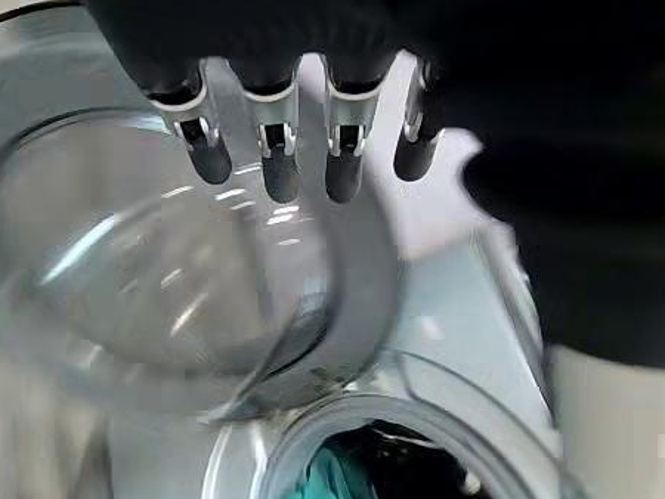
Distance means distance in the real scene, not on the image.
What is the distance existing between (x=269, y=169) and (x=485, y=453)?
358 mm

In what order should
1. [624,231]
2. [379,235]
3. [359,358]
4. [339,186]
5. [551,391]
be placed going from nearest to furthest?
1. [624,231]
2. [551,391]
3. [339,186]
4. [379,235]
5. [359,358]

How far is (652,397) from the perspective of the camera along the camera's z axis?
0.230 feet

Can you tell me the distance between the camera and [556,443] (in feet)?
1.287

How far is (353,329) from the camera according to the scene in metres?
0.425

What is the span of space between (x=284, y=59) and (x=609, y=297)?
0.060 metres

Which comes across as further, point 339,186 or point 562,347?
point 339,186

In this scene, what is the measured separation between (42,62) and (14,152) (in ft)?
0.206

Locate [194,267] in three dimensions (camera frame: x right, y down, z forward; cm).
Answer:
(-10.7, 1.4, 35.4)

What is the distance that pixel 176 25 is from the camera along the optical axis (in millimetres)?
71

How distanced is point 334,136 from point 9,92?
0.225 meters

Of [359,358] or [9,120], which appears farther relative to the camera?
[359,358]

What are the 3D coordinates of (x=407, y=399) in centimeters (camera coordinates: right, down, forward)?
(7.4, 14.8, 45.3)

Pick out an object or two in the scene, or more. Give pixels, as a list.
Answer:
- door glass (127, 275)

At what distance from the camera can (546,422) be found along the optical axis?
39.8 centimetres

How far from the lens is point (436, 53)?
56 millimetres

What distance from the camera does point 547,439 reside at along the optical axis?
396mm

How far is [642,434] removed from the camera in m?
0.075
